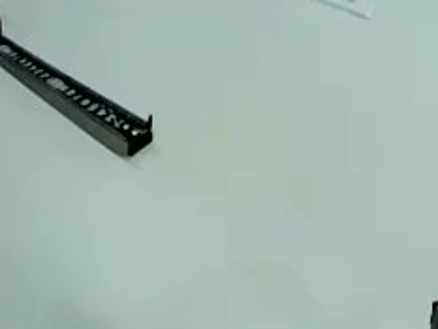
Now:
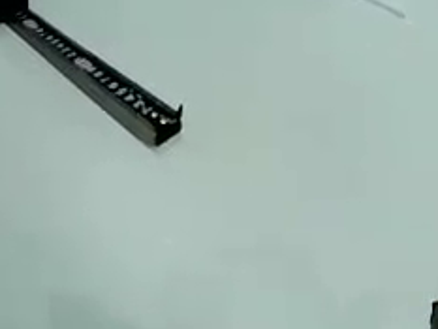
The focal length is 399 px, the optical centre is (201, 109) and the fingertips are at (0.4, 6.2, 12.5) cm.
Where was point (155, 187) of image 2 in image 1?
[132, 199]
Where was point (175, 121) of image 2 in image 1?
[146, 132]
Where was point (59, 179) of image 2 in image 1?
[38, 194]
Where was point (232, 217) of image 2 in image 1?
[208, 221]
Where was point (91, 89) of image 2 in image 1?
[65, 107]
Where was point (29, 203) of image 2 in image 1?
[11, 219]
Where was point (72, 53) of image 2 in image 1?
[45, 74]
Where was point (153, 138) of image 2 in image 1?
[126, 149]
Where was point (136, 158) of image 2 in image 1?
[113, 172]
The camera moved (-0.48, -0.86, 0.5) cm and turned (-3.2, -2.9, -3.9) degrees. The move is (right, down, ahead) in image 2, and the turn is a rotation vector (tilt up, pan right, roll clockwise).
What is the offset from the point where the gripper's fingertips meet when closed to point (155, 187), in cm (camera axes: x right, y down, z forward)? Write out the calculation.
In image 1: (132, 199)
Lens distortion: too large to triangulate
Estimated depth ≈ 24.6 cm
Right of the camera = (x - centre x) × depth / focal length = (155 - 201) × 24.6 / 399 = -2.8 cm
Down from the camera = (y - centre y) × depth / focal length = (187 - 109) × 24.6 / 399 = 4.8 cm
From the fingertips = (right, down, depth) - fingertips = (-2.8, 4.8, 24.6) - (0.4, 6.2, 12.5) = (-3.2, -1.4, 12.1) cm
Is that point where the fingertips would close? no
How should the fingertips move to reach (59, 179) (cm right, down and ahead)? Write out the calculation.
In image 1: (38, 194)
Lens distortion: too large to triangulate
Estimated depth ≈ 24.4 cm
Right of the camera ≈ -9.2 cm
Down from the camera ≈ 4.5 cm
From the fingertips = (right, down, depth) - fingertips = (-9.2, 4.5, 24.4) - (0.4, 6.2, 12.5) = (-9.6, -1.7, 11.9) cm
Is that point where the fingertips would close? no
